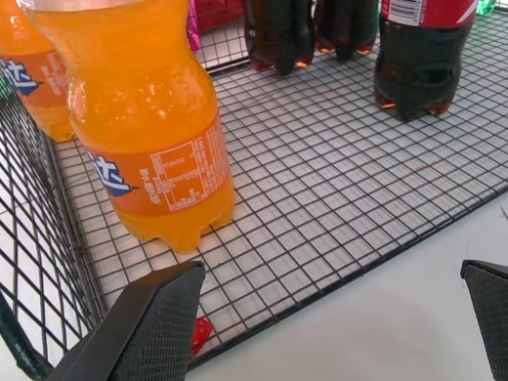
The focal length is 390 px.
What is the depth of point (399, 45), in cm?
24.7
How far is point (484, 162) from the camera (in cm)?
24.3
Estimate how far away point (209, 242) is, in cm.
21.2
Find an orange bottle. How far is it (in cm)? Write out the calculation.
Pixel: (146, 126)
Opposite edges: (79, 139), (212, 84)
Span in pixels = sqrt((212 - 79)^2 + (139 - 84)^2) = 144 px
Real span ≈ 6.0 cm
Distance from the camera = focal length * real span / span in pixels = 390 * 6.0 / 144 = 16.2 cm
